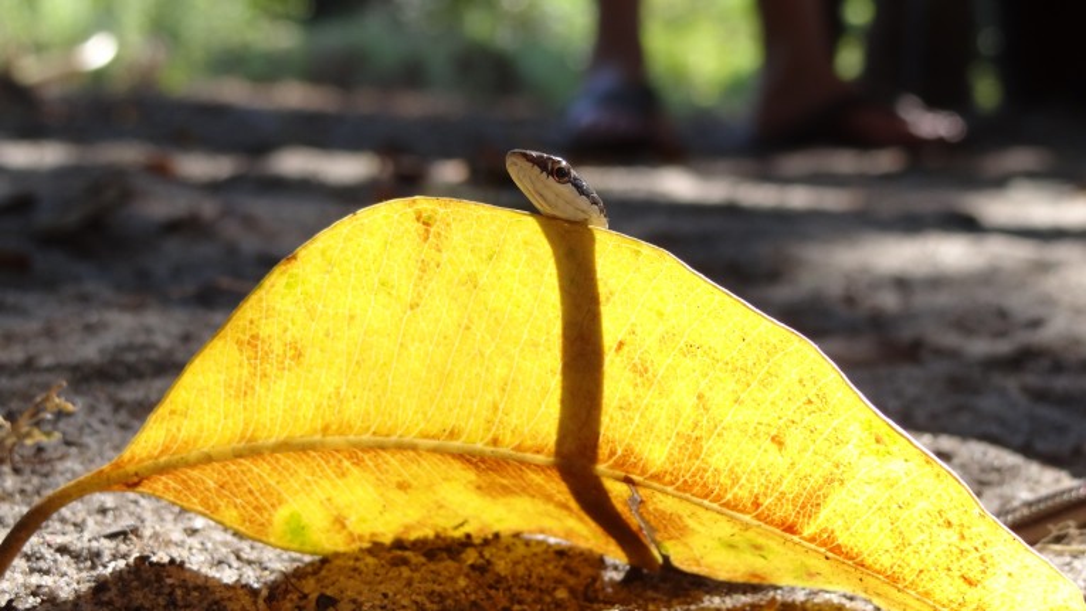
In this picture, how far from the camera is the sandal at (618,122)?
That's 2.34 m.

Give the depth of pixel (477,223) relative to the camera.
1.14 m from the camera.

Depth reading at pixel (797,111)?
Roughly 2.62 m from the viewpoint.

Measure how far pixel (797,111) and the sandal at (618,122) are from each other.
0.37 m or so.

